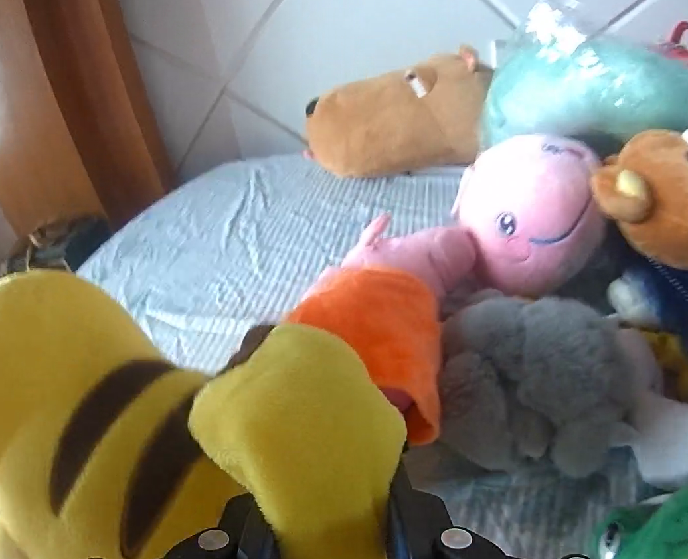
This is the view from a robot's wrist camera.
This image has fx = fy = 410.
**Given the surface at (354, 329) and the surface at (212, 200), return the one closer to the camera.**
From the camera's viewpoint, the closer of the surface at (354, 329) and the surface at (212, 200) is the surface at (354, 329).

**Tell me the distance from the camera to the surface at (227, 402).**
The surface at (227, 402) is at a depth of 100 mm.

**Are the camera and the surface at (34, 147) less than 400 mm apart?**
No.

